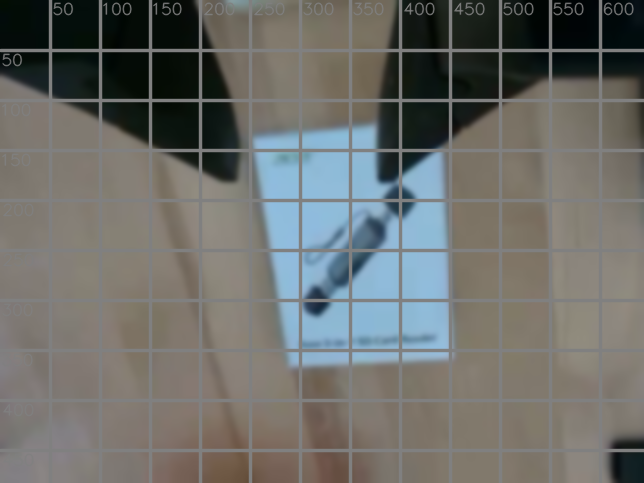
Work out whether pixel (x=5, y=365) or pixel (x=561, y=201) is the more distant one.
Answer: Pixel (x=5, y=365)
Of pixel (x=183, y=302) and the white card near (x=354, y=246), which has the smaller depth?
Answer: The white card near (x=354, y=246)
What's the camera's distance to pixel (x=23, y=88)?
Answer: Around 22.8 cm
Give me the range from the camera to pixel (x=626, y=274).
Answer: Around 20.3 cm
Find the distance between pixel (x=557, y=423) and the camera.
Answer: Around 23.1 cm
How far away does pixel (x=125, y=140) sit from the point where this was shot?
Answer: Around 22.7 cm
